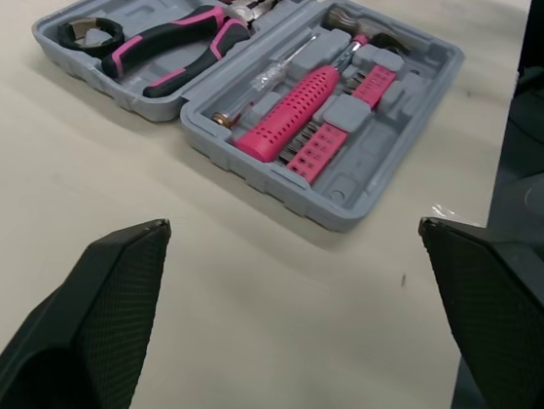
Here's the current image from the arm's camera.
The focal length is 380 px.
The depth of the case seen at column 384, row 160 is 21 cm.
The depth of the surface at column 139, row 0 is 28 cm.
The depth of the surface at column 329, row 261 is 19 cm.
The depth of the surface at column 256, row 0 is 30 cm.
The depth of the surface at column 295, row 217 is 20 cm.
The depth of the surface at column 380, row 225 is 21 cm.
